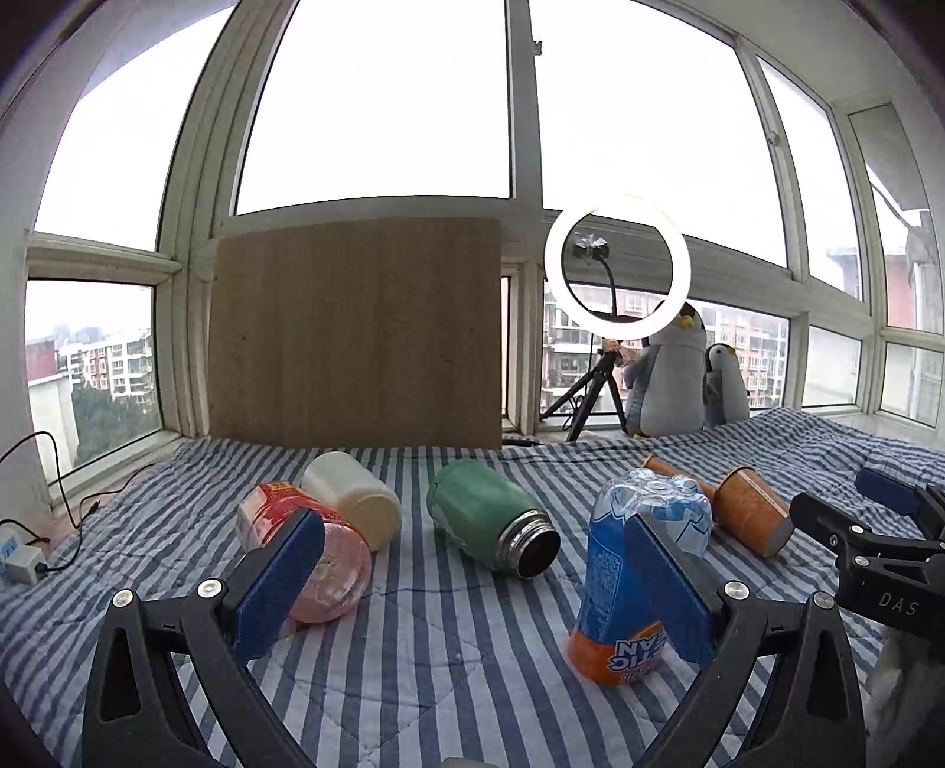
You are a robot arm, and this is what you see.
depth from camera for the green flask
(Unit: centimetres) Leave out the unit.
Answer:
27
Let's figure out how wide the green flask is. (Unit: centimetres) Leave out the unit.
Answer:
7
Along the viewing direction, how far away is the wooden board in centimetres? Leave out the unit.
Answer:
57
